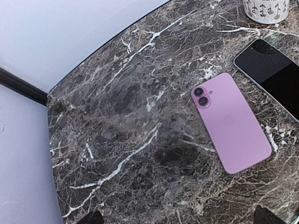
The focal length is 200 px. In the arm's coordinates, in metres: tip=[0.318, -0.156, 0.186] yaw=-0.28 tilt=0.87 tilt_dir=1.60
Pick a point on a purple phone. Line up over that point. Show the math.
Purple phone: pixel (231, 123)
Going straight down, the gripper lands at: (222, 204)
Error right in the image ≈ 0.021 m
Error up in the image ≈ 0.110 m
Image right, in the arm's axes = (cos(yaw), sin(yaw)) = (cos(-0.28), sin(-0.28)) = (0.961, -0.276)
Image up, in the arm's axes = (-sin(yaw), cos(yaw)) = (0.276, 0.961)
Move = error right · image right + error up · image up = 0.021 · (0.961, -0.276) + 0.110 · (0.276, 0.961) = (0.051, 0.100) m
Goal = tip + move = (0.318, -0.156) + (0.051, 0.100) = (0.369, -0.056) m
Distance to move = √(0.051² + 0.100²) = 0.112 m
Lined up already (within 0.02 m)? 0.112 ≥ 0.02, so no
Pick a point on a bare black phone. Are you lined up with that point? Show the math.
Bare black phone: pixel (280, 78)
Going straight down, the gripper lands at: (222, 204)
Error right in the image ≈ 0.105 m
Error up in the image ≈ 0.166 m
Image right, in the arm's axes = (cos(yaw), sin(yaw)) = (cos(-0.28), sin(-0.28)) = (0.961, -0.276)
Image up, in the arm's axes = (-sin(yaw), cos(yaw)) = (0.276, 0.961)
Move = error right · image right + error up · image up = 0.105 · (0.961, -0.276) + 0.166 · (0.276, 0.961) = (0.147, 0.131) m
Goal = tip + move = (0.318, -0.156) + (0.147, 0.131) = (0.465, -0.025) m
Distance to move = √(0.147² + 0.131²) = 0.197 m
Lined up (within 0.02 m)? 0.197 ≥ 0.02, so no
